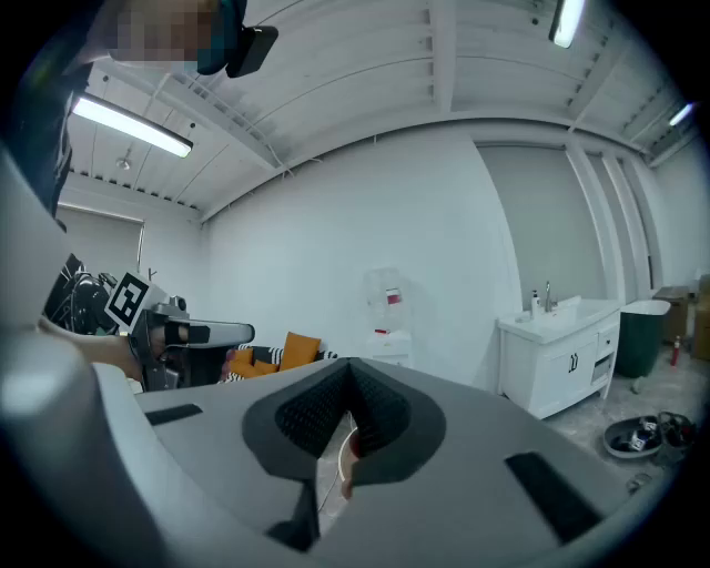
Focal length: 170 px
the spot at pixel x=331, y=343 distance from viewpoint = 1.52 m
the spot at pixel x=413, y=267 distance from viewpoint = 1.33 m
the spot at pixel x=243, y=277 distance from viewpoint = 1.95 m
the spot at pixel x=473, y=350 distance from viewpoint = 1.13 m
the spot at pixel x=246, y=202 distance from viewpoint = 2.08 m
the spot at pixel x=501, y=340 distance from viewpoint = 1.03 m
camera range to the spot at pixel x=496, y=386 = 1.02 m
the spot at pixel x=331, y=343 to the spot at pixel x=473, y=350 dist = 1.24 m
